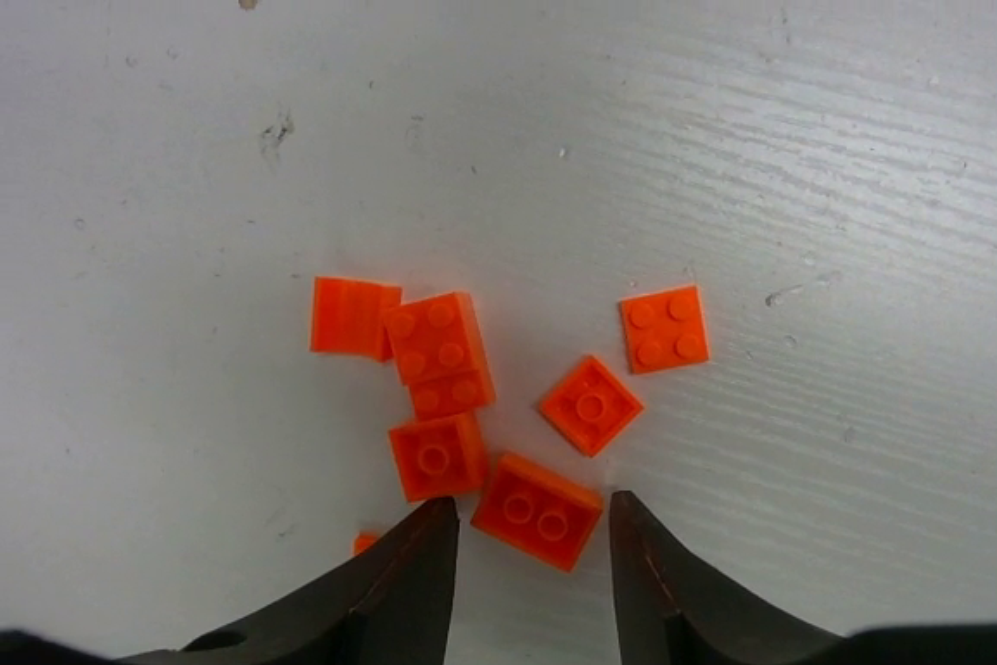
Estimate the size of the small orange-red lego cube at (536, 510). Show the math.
True span ≈ 2.3 cm
Edges: (488, 486), (587, 535)
Span in the image = sqrt((587 - 488)^2 + (535 - 486)^2) = 110 px
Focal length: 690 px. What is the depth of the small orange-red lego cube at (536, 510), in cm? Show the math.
Distance from the camera = focal length * true span / span in the image = 690 * 2.3 / 110 = 14.4 cm
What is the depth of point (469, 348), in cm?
13.7
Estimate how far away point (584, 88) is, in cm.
13.6
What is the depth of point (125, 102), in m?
0.145
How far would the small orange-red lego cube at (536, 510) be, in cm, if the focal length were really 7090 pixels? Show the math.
Distance from the camera = focal length * true span / span in the image = 7090 * 2.3 / 110 = 148.2 cm
